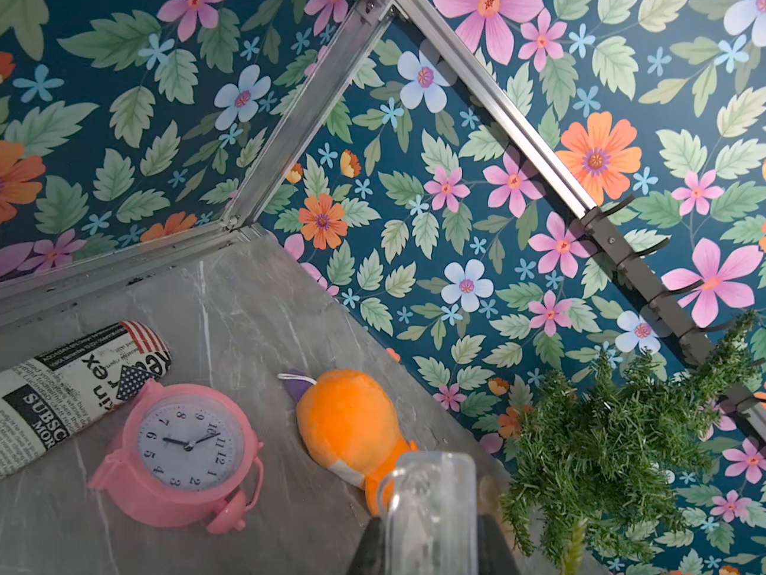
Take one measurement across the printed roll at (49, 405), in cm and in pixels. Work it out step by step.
Physical span ≈ 5.9 cm
Edge pixels: (23, 362), (68, 436)
Apparent span = sqrt((68 - 23)^2 + (436 - 362)^2) = 87 px
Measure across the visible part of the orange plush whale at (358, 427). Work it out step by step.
Physical span ≈ 9.9 cm
Edge pixels: (310, 454), (394, 408)
Apparent span = sqrt((394 - 310)^2 + (454 - 408)^2) = 96 px
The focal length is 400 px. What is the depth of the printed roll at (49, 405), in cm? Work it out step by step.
Distance = focal length * physical span / apparent span = 400 * 5.9 / 87 = 27.1 cm
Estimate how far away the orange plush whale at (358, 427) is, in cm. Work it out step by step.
Distance = focal length * physical span / apparent span = 400 * 9.9 / 96 = 41.2 cm
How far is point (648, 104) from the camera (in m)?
0.54
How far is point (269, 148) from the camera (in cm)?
61.2
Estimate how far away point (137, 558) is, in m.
0.29
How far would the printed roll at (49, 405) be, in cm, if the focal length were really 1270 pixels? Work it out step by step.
Distance = focal length * physical span / apparent span = 1270 * 5.9 / 87 = 86.1 cm
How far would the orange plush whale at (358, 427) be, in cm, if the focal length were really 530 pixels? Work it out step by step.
Distance = focal length * physical span / apparent span = 530 * 9.9 / 96 = 54.7 cm
